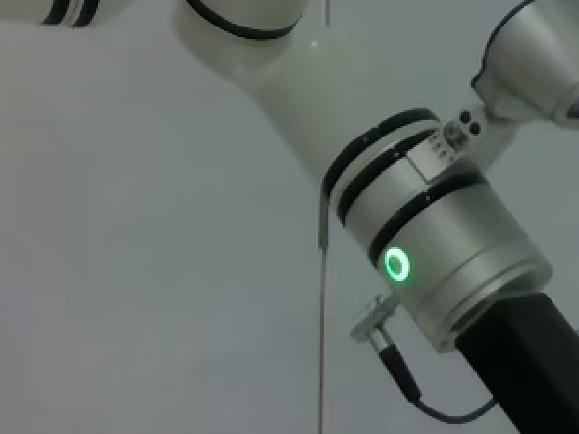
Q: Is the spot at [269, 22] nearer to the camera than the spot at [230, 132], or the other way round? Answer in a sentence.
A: Measured from the camera, the closer of the spot at [230, 132] and the spot at [269, 22] is the spot at [269, 22].
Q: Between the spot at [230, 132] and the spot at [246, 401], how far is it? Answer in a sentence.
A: Measured point to point, the spot at [246, 401] and the spot at [230, 132] are 17 cm apart.
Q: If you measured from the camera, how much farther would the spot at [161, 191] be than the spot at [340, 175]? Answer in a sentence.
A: Relative to the camera, the spot at [161, 191] is deeper than the spot at [340, 175] by 26 cm.
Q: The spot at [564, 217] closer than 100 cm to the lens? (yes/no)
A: Yes.
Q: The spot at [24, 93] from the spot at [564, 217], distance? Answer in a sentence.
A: Between the spot at [24, 93] and the spot at [564, 217], the distance is 34 cm.
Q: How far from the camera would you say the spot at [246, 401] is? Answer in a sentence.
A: Along the camera's viewing axis, the spot at [246, 401] is 75 cm out.
